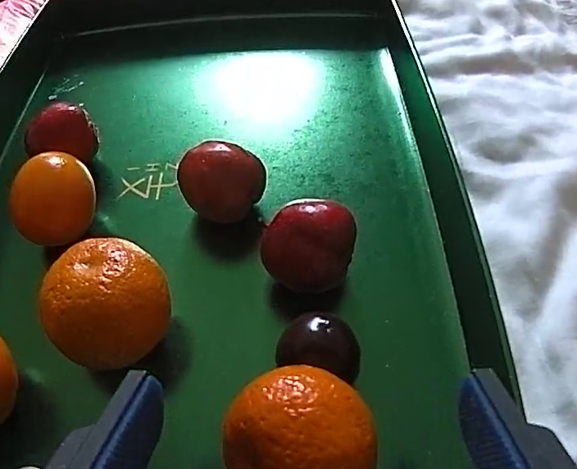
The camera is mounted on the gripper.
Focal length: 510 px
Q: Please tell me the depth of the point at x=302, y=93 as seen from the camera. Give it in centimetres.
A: 25.2 centimetres.
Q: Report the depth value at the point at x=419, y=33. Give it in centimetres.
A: 28.3 centimetres.
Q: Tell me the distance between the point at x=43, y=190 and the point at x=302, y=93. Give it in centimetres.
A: 13.7 centimetres.
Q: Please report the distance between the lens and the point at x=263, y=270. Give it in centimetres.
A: 18.9 centimetres.
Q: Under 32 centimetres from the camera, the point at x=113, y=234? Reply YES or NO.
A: YES.
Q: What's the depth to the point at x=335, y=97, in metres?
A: 0.250 metres.
